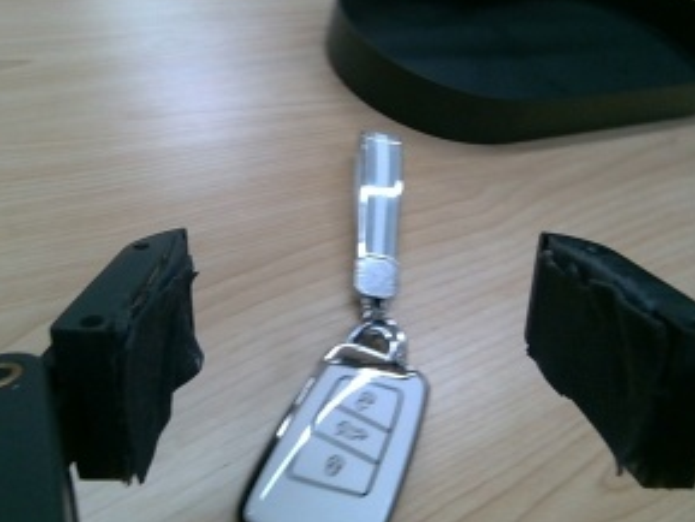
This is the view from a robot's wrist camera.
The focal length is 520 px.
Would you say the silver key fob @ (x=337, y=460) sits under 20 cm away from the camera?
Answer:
yep
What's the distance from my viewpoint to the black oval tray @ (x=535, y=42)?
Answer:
37.4 cm
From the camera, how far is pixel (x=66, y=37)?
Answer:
26.6 cm
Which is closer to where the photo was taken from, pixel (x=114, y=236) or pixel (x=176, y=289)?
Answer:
pixel (x=176, y=289)
